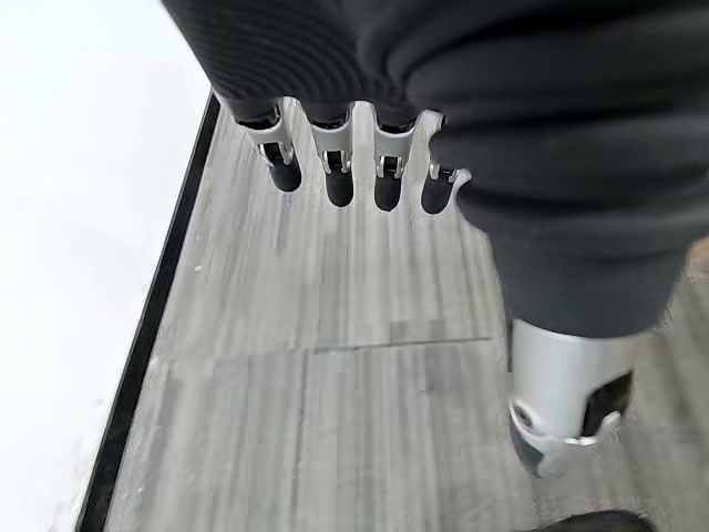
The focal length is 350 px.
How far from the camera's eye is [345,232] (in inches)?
28.22

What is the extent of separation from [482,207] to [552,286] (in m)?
0.019

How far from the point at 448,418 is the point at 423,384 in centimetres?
6.0

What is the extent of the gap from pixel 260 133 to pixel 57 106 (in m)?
0.719

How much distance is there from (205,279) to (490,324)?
0.576 metres

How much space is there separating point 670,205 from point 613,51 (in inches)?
0.87

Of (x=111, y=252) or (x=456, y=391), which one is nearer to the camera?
(x=456, y=391)

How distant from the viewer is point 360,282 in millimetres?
654

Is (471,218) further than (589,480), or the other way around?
(589,480)

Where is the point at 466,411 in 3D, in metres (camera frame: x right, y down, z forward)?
(0.157, 0.186, 0.512)

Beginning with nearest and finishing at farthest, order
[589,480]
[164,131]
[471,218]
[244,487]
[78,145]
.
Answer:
[471,218] → [589,480] → [244,487] → [78,145] → [164,131]

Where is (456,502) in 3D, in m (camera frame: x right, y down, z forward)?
(0.128, 0.290, 0.464)

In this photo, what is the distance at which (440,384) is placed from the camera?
538 mm

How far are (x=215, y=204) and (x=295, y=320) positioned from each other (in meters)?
0.407

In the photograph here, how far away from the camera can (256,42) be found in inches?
2.67

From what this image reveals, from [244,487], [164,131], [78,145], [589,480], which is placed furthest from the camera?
[164,131]

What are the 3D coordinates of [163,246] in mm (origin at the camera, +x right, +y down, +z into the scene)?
(-444, -89, 776)

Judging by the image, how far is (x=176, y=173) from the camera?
0.860 m

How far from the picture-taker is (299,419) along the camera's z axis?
56.0 centimetres

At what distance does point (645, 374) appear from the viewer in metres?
0.484

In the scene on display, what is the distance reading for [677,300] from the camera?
1.698 feet

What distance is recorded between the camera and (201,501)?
1.750 ft

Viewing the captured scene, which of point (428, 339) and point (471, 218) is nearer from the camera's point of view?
point (471, 218)
